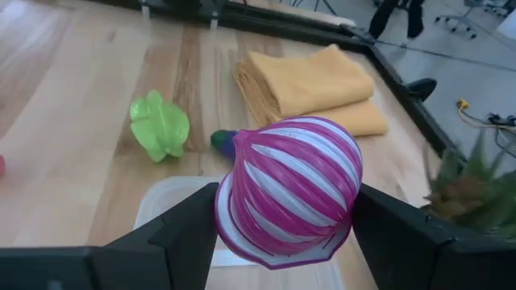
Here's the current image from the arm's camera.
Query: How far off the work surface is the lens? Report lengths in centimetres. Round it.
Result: about 21 cm
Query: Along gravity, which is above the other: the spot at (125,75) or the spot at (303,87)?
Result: the spot at (303,87)
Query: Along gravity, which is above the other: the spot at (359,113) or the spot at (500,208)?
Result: the spot at (500,208)
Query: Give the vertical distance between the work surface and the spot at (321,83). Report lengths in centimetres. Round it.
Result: about 4 cm
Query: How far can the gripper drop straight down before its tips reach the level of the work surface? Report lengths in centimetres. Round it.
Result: about 12 cm
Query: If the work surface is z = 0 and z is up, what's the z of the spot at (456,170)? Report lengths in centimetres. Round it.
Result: about 10 cm
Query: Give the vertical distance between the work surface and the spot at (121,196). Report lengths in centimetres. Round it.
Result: about 0 cm
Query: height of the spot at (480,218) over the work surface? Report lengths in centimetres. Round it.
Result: about 9 cm
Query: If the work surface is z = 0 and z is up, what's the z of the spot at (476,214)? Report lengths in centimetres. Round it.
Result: about 9 cm
